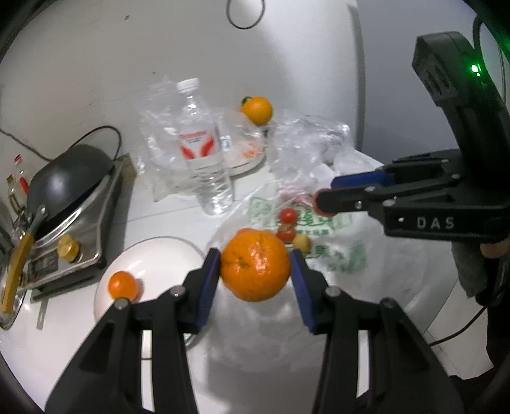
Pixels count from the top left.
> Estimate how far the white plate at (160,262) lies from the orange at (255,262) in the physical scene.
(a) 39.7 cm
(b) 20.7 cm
(b)
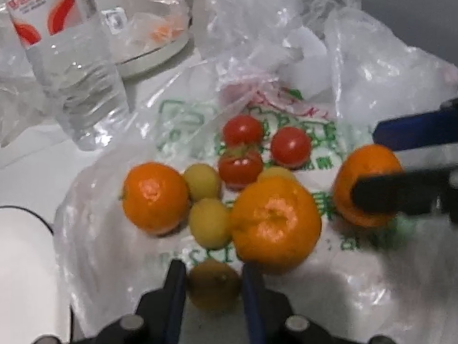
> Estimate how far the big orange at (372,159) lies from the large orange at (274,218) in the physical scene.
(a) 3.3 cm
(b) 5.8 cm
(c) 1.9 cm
(b)
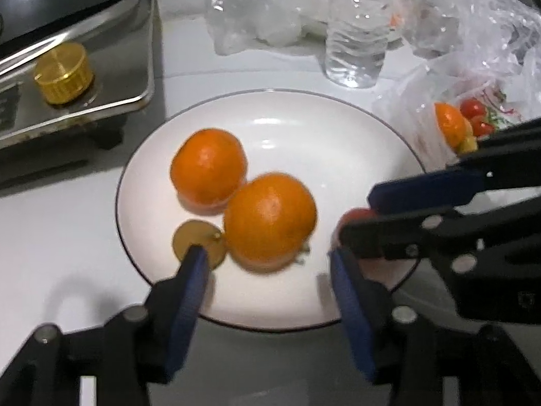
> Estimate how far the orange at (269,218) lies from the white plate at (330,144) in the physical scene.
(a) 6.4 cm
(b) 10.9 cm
(b)
